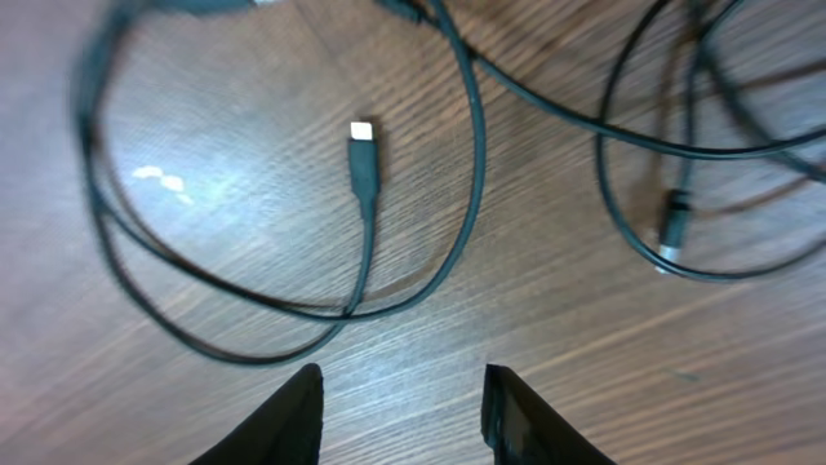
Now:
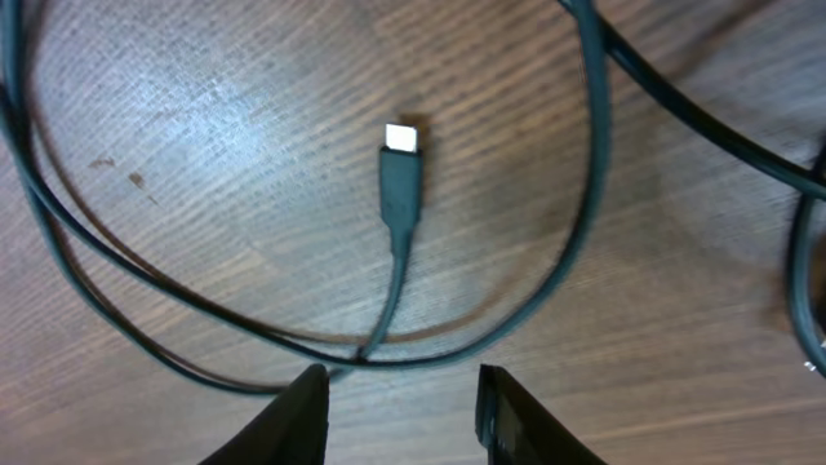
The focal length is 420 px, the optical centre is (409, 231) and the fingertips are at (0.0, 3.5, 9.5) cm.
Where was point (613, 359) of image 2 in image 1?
[537, 292]
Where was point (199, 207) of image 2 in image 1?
[218, 200]
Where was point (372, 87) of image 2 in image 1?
[340, 99]
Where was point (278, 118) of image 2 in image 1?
[277, 126]
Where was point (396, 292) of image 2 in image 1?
[368, 253]
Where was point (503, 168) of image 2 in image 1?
[433, 148]
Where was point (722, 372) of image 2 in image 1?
[616, 293]
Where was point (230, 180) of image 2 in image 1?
[242, 176]
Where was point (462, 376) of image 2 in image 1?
[426, 322]
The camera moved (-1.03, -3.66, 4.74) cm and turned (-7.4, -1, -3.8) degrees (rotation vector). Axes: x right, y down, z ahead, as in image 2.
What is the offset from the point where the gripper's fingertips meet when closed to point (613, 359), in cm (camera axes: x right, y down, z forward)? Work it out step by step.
Match in image 1: (537, 292)
Lens distortion: small
Corrected for the turn = (537, 292) rotated by (7.4, 1, 3.8) degrees = (541, 246)
Disparity in y = 246 - 359 = -113 px
Pixels from centre = 246 - 231 = 15 px
Depth = (focal length · move down - pixels from centre · move ahead) / disparity = (420 · (-3.66) - 15 · 4.74) / (-113) = (-1537.2 - 71.1) / (-113) = -1608.3 / (-113) = 14.2 cm
Right of the camera = (x - centre x) · depth / focal length = (613 - 409) · 14.2 / 420 = 6.9 cm
Down from the camera = (y - centre y) · depth / focal length = (359 - 231) · 14.2 / 420 = 4.3 cm
Offset = (right, down, depth) - fingertips = (6.9, 4.3, 14.2) - (0.0, 3.5, 9.5) = (6.9, 0.8, 4.7) cm
If I closed now, would that point be between the fingertips? no
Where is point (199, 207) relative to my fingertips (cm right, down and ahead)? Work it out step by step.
Match in image 1: (218, 200)
Lens distortion: small
Corrected for the turn = (218, 200) rotated by (7.4, 1, 3.8) degrees = (227, 132)
Disparity in y = 132 - 207 = -75 px
Pixels from centre = 132 - 231 = -99 px
Depth = (focal length · move down - pixels from centre · move ahead) / disparity = (420 · (-3.66) - (-99) · 4.74) / (-75) = (-1537.2 - (-469.26)) / (-75) = -1067.94 / (-75) = 14.2 cm
Right of the camera = (x - centre x) · depth / focal length = (199 - 409) · 14.2 / 420 = -7.1 cm
Down from the camera = (y - centre y) · depth / focal length = (207 - 231) · 14.2 / 420 = -0.8 cm
Offset = (right, down, depth) - fingertips = (-7.1, -0.8, 14.2) - (0.0, 3.5, 9.5) = (-7.1, -4.3, 4.7) cm
If I closed now, would that point be between the fingertips? no
